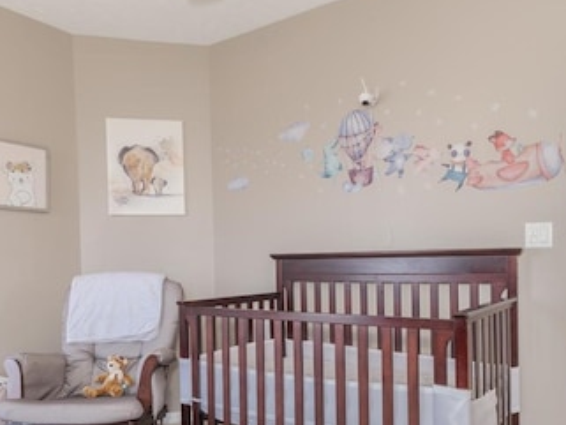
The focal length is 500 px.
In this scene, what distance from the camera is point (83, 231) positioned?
3387 millimetres

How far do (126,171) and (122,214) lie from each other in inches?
10.7

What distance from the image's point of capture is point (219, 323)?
8.18 ft

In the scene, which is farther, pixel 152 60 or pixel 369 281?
pixel 152 60

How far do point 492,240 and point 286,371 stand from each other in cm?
112

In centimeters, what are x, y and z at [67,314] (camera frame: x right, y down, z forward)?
(-116, 57, 286)

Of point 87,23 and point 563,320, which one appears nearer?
point 563,320

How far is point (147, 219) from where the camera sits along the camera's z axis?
3428mm

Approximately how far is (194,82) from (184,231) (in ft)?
3.25

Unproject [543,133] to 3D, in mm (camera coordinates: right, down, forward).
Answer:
(1155, -346, 2166)

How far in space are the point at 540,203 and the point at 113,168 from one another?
2556mm

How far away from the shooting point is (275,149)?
10.4 ft

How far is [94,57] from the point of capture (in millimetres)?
3491

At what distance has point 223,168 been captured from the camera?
11.3 ft

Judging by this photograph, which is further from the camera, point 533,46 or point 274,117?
point 274,117

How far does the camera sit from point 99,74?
348 centimetres

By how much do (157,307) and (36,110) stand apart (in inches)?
55.3

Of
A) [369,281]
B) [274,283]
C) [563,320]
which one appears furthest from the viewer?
[274,283]

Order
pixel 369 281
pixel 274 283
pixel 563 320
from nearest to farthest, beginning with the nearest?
pixel 563 320 < pixel 369 281 < pixel 274 283

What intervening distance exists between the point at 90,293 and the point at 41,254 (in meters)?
0.50

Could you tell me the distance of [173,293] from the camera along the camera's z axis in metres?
2.86

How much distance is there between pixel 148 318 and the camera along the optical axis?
2.81m

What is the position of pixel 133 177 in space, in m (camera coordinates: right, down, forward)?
(-0.94, -0.21, 3.43)
